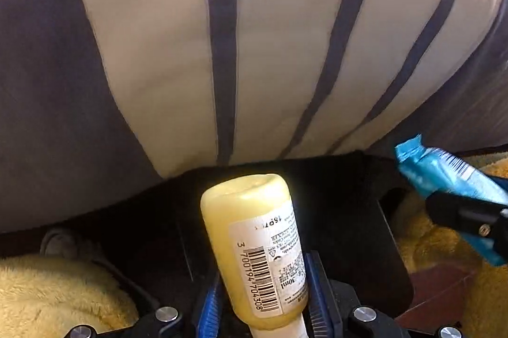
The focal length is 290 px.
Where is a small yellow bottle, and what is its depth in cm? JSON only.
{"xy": [249, 216], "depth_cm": 8.6}
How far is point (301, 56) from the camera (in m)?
0.112
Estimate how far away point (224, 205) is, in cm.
8.9
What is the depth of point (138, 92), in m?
0.100
